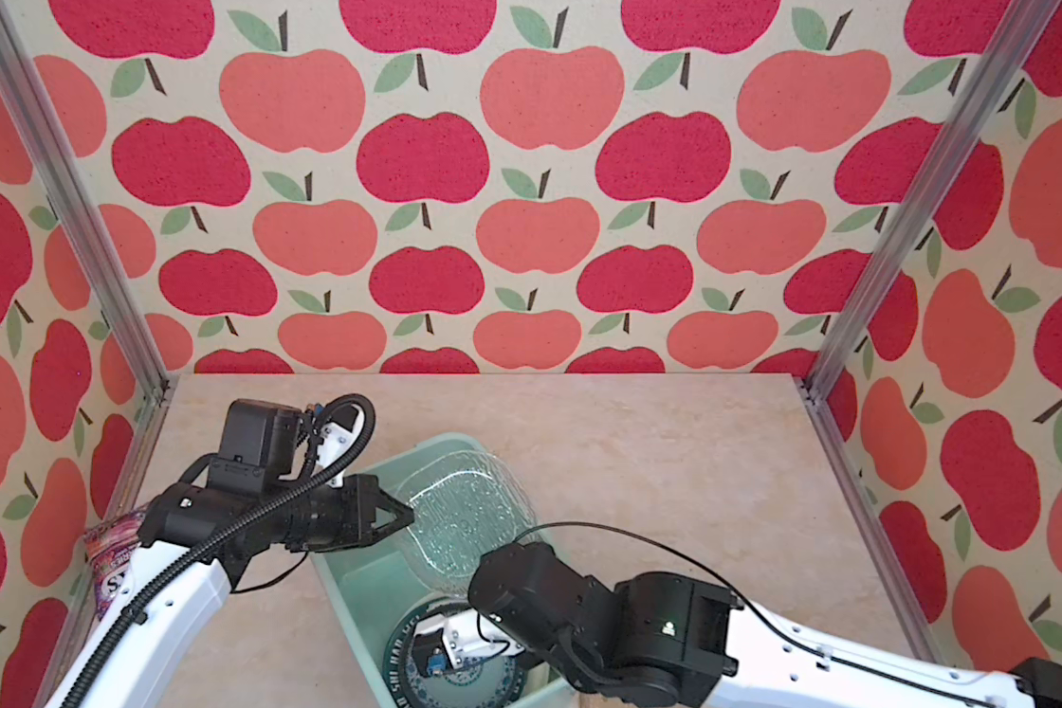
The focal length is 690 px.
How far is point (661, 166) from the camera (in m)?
0.984
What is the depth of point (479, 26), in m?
0.851
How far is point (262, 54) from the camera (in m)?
0.867
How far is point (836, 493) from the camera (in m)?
1.089
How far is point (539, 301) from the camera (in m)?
1.154
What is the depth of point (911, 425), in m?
1.018
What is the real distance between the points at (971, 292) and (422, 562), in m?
0.791
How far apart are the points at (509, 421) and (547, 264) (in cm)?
26.6
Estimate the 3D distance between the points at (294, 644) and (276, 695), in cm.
7.0
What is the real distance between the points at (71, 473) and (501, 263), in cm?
72.5
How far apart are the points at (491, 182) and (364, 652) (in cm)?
67.7
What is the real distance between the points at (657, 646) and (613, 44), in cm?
76.5
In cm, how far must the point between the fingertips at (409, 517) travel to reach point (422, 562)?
5.2
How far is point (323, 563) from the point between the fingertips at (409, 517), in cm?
12.1
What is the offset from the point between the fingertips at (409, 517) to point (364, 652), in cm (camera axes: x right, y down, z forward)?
-4.5, 13.7, -2.3
